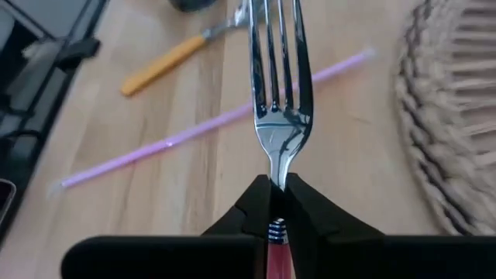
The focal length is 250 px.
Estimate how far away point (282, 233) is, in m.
0.10
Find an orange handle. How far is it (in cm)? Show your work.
Pixel: (164, 64)
Endpoints: (121, 92), (204, 38)
Apparent size = sqrt((204 - 121)^2 + (92 - 38)^2) = 99 px
True size ≈ 9.6 cm
Depth = focal length * true size / apparent size = 250 * 9.6 / 99 = 24.2 cm
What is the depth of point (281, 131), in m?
0.10
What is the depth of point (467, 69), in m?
0.16
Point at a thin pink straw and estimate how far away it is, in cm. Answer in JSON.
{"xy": [355, 60], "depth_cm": 18.8}
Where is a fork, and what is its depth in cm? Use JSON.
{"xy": [283, 122], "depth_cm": 10.3}
